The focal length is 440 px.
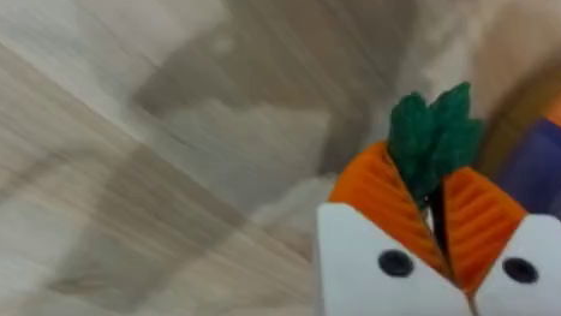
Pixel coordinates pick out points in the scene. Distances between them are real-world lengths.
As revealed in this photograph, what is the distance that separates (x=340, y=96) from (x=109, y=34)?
0.08m

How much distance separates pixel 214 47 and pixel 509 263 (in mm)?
106

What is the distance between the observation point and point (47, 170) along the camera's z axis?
147 millimetres

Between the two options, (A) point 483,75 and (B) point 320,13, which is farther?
(A) point 483,75

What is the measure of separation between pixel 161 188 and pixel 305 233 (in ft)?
0.24

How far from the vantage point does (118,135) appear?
148 mm

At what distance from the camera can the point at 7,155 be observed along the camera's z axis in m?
0.14

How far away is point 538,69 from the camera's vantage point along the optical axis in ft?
0.64

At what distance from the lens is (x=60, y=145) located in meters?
0.14

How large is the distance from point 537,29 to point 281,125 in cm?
11.7

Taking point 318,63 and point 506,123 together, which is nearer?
point 318,63

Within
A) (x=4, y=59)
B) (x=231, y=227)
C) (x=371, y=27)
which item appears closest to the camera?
(x=4, y=59)

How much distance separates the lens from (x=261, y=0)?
138 millimetres

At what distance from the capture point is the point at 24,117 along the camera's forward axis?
13.6 centimetres

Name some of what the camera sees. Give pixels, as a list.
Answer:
- vegetable (431, 135)

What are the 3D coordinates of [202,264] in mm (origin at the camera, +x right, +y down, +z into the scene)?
(-34, 47, 192)

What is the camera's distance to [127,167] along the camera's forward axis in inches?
6.12

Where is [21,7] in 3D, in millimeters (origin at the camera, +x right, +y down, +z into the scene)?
(-68, -39, 120)
